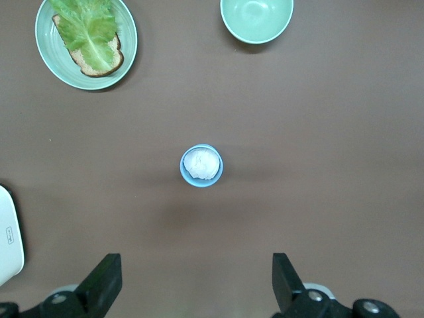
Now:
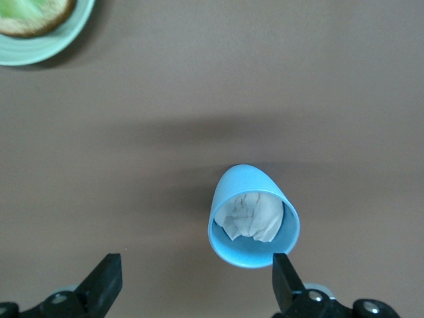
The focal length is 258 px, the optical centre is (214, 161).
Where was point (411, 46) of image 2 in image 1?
[288, 86]
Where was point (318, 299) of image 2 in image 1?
on the gripper
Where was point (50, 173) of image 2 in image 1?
[97, 148]
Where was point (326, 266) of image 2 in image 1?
[255, 212]
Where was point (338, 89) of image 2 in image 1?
[253, 106]
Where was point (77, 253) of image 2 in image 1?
[106, 198]
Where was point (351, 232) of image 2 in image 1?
[268, 190]
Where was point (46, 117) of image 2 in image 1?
[100, 117]
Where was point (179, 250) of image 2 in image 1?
[167, 198]
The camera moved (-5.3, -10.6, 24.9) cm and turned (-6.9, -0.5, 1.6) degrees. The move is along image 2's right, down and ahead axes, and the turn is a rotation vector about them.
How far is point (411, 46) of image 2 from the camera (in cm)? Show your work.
In image 1: (288, 86)
Lens distortion: small
Without the rotation = (288, 86) rotated by (6.9, 0.5, -1.6) degrees = (291, 48)
Parallax in x = 291 - 411 = -120 px
Pixels from centre = 291 - 214 = 77 px
Depth = (focal length × move right - pixels from centre × move ahead) / parallax = (258 × (-5.3) - 77 × 24.9) / (-120) = (-1367.4 - 1917.3) / (-120) = -3284.7 / (-120) = 27.4 cm
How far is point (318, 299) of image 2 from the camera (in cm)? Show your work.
In image 1: it moves with the camera, so can't triangulate
Depth ≈ 10.1 cm
